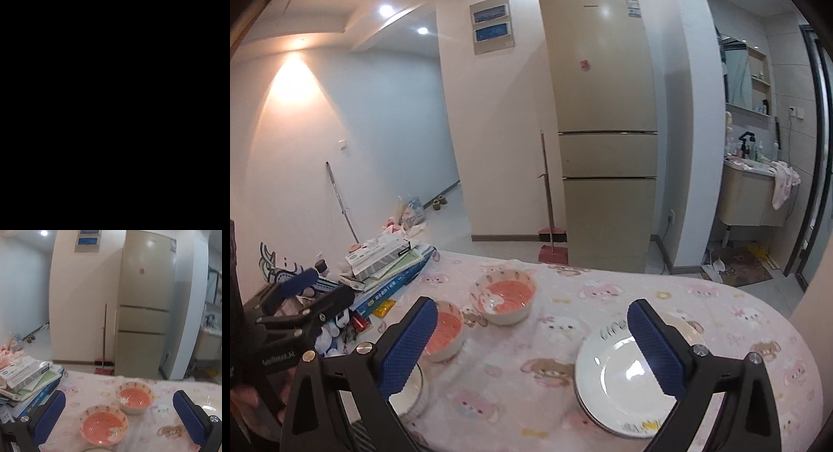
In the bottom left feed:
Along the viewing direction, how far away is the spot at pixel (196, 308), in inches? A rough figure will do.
Close to 49 in.
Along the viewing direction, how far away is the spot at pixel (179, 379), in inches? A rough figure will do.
Close to 63 in.
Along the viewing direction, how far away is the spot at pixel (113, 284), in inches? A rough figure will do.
Close to 60 in.
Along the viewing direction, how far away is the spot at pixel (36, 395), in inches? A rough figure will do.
Close to 13 in.
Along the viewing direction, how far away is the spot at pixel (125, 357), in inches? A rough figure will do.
Close to 54 in.
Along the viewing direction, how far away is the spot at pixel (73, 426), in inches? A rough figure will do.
Close to 12 in.
